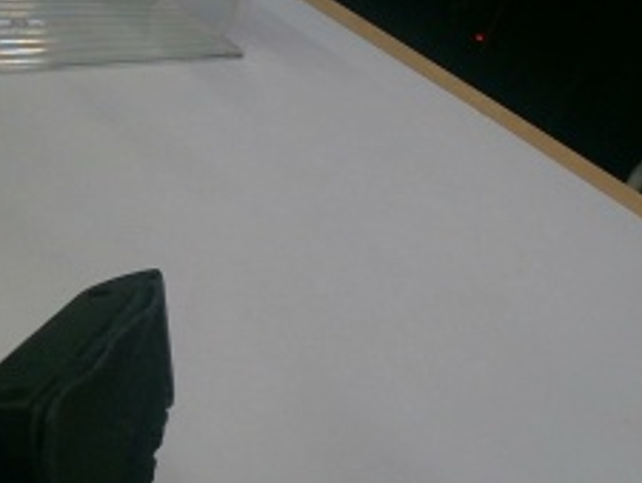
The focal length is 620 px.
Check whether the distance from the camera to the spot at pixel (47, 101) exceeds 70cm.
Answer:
no
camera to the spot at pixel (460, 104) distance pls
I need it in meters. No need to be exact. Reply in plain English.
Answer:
The range from the camera to the spot at pixel (460, 104) is 0.47m.
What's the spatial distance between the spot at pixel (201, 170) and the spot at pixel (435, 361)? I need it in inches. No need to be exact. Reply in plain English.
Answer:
From the spot at pixel (201, 170) to the spot at pixel (435, 361) it is 6in.
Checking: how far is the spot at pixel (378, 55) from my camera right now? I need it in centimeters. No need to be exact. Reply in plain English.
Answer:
The spot at pixel (378, 55) sits 50cm from the camera.
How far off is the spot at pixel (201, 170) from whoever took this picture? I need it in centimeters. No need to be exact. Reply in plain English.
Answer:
From the viewpoint of this photo, the spot at pixel (201, 170) is 30cm away.
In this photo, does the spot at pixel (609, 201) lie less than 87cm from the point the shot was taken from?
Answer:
yes
